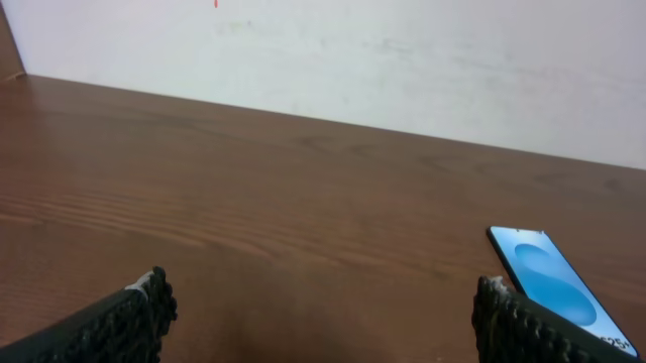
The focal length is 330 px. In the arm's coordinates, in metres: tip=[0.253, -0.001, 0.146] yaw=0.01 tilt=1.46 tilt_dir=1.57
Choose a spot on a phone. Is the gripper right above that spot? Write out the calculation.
Phone: pixel (546, 278)
Where the gripper would land: below the image
Gap right in the image ≈ 0.248 m
Gap up in the image ≈ 0.165 m
Image right, in the arm's axes = (cos(yaw), sin(yaw)) = (cos(0.01), sin(0.01)) = (1.000, 0.010)
Image up, in the arm's axes = (-sin(yaw), cos(yaw)) = (-0.010, 1.000)
Move = gap right * image right + gap up * image up = 0.248 * (1.000, 0.010) + 0.165 * (-0.010, 1.000) = (0.246, 0.167) m
Target = tip + move = (0.253, -0.001) + (0.246, 0.167) = (0.499, 0.166) m
Distance to move = sqrt(0.246^2 + 0.167^2) = 0.297 m
Lined up (within 0.02 m)? 0.297 >= 0.02, so no
